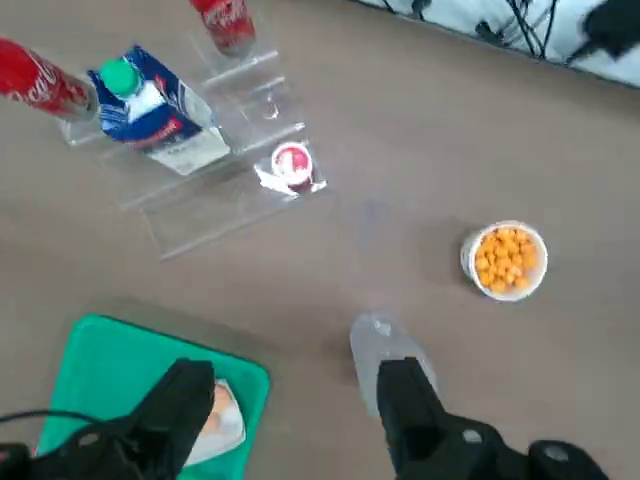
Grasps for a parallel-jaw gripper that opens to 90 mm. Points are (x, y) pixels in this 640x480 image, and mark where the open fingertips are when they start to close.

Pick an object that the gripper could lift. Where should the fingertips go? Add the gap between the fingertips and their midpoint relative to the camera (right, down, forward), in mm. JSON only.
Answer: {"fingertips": [[271, 180], [316, 153]], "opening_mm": 73, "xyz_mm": [-42, -110, 549]}

